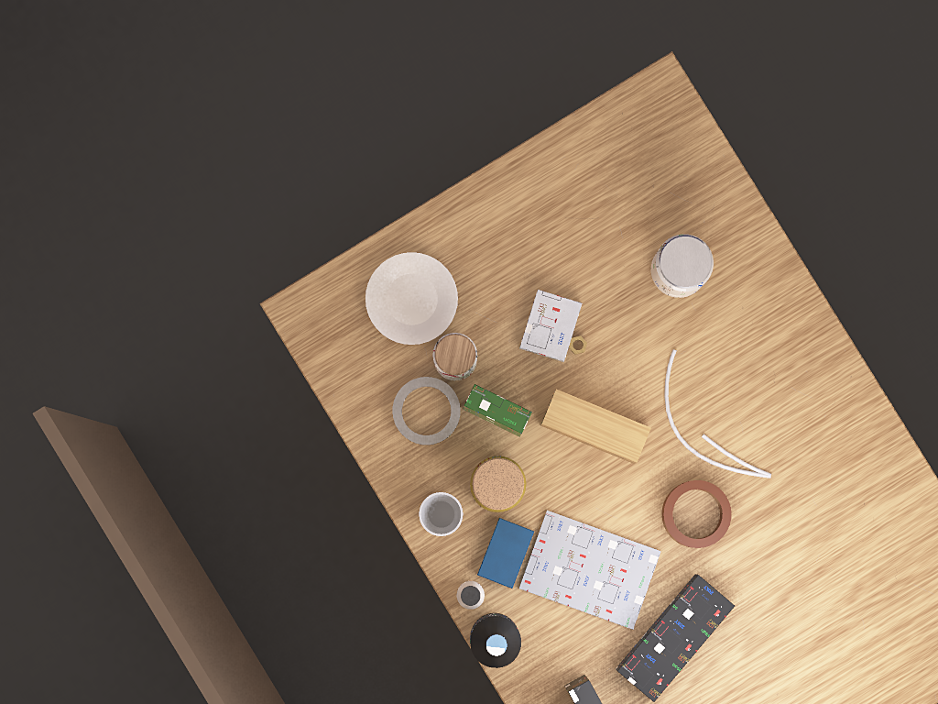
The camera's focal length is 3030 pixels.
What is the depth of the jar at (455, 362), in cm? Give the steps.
True span ~ 7.0 cm
Endpoints: (455, 333), (455, 379)
Span in the image = 379 - 333 = 46 px
Depth = focal length * true span / span in the image = 3030 * 7.0 / 46 = 461.1 cm
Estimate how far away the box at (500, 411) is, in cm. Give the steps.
True span ~ 9.4 cm
Endpoints: (468, 396), (525, 424)
Span in the image = sqrt((525 - 468)**2 + (424 - 396)**2) = 64 px
Depth = focal length * true span / span in the image = 3030 * 9.4 / 64 = 445.0 cm
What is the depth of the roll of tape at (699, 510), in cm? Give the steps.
True span ~ 10.4 cm
Endpoints: (672, 538), (720, 490)
Span in the image = sqrt((720 - 672)**2 + (538 - 490)**2) = 68 px
Depth = focal length * true span / span in the image = 3030 * 10.4 / 68 = 463.4 cm
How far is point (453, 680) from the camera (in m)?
5.33
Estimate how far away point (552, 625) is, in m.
4.67
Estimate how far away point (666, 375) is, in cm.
468.9
